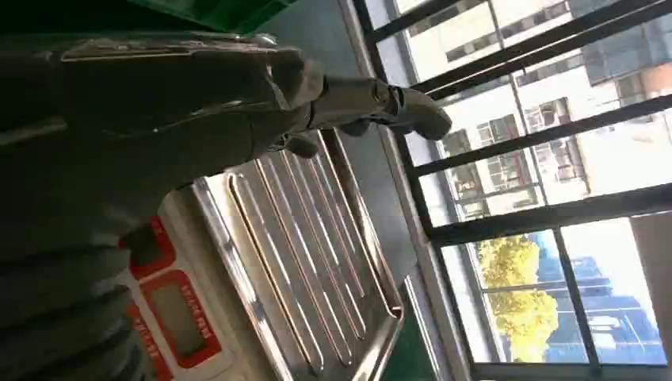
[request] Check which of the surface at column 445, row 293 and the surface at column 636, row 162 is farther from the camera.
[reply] the surface at column 445, row 293
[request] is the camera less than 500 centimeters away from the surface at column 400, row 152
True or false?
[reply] true
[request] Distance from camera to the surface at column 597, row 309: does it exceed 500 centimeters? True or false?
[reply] false
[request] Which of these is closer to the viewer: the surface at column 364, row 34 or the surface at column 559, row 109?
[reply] the surface at column 559, row 109
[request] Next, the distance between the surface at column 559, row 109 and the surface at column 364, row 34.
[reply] 161 centimeters
